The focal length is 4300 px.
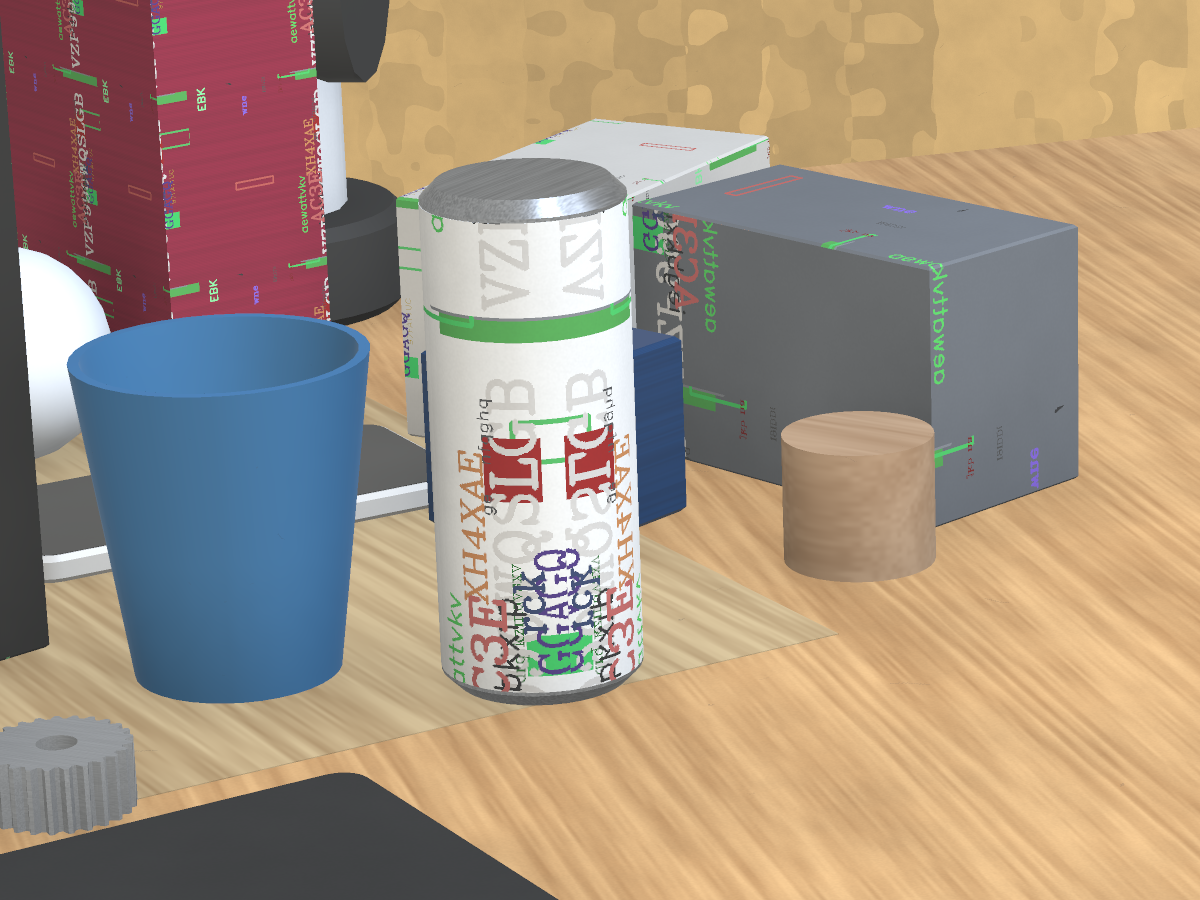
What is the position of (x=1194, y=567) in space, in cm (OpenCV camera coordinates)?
(16.5, 3.3, 119.5)

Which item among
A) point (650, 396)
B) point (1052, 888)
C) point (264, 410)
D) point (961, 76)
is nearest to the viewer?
point (1052, 888)

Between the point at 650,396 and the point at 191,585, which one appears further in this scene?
the point at 650,396

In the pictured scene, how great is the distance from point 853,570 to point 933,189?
0.453 m

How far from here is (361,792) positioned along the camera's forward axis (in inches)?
40.32

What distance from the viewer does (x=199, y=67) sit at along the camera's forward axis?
1301 millimetres

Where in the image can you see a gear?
(65, 775)

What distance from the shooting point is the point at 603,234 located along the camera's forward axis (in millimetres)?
1078

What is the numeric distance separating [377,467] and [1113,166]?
463mm

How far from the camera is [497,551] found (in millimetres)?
1094

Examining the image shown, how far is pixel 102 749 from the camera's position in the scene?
1.044 meters

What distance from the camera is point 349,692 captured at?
1124 mm

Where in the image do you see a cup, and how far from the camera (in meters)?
(227, 496), 1.094 meters

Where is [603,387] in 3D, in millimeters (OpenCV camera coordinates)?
(1, -16, 1088)

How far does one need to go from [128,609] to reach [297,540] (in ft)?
0.171

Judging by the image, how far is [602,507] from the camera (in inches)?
43.15

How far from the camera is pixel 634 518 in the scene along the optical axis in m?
1.110

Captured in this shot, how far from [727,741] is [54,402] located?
1.008 feet
